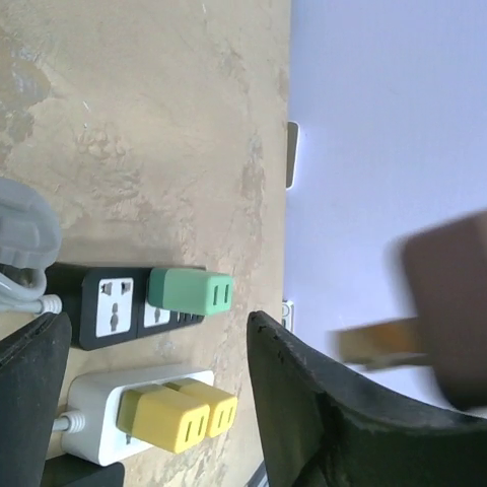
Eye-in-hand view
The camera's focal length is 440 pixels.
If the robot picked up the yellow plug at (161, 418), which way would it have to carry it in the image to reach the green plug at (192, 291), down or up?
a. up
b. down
a
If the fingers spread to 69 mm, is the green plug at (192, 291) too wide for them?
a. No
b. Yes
a
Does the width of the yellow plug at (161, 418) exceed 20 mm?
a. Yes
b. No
a
